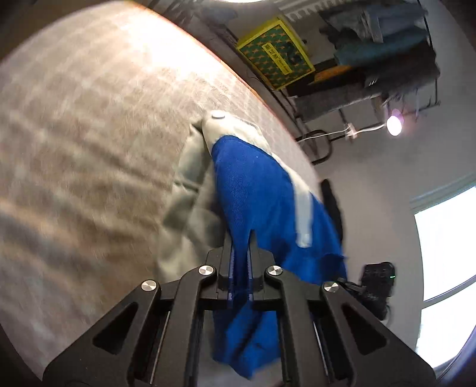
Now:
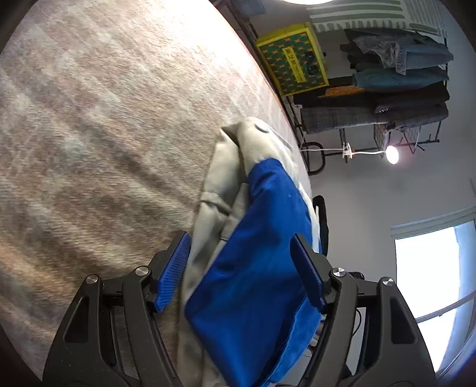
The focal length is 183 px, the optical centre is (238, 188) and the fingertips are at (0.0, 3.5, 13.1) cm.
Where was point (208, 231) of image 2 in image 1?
[179, 203]
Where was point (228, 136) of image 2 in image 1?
[197, 131]
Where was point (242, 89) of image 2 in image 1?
[210, 93]
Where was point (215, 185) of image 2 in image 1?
[182, 169]
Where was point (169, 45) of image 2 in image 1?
[135, 76]
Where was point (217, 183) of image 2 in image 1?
[183, 167]
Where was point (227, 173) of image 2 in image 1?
[192, 158]
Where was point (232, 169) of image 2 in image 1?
[197, 154]
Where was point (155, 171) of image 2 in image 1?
[133, 166]
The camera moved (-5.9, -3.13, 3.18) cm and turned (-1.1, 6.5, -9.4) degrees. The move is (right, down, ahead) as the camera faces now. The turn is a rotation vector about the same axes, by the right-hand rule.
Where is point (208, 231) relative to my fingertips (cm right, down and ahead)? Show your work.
Match in image 1: (179, 203)
Lens distortion: too large to triangulate
Estimated depth ≈ 13.6 cm
Right of the camera = (x - centre x) · depth / focal length = (208 - 238) · 13.6 / 183 = -2.2 cm
Down from the camera = (y - centre y) · depth / focal length = (231 - 188) · 13.6 / 183 = 3.2 cm
Offset = (right, down, depth) - fingertips = (-2.2, 3.2, 13.6) - (0.0, 3.5, 13.1) = (-2.2, -0.3, 0.5) cm
If I closed now, would that point be between the fingertips? maybe
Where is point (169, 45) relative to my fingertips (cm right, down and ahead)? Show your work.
Match in image 1: (135, 76)
Lens distortion: too large to triangulate
Estimated depth ≈ 12.8 cm
Right of the camera ≈ -6.8 cm
Down from the camera ≈ -14.0 cm
Offset = (right, down, depth) - fingertips = (-6.8, -14.0, 12.8) - (0.0, 3.5, 13.1) = (-6.8, -17.5, -0.3) cm
If I closed now, would that point be between the fingertips? no
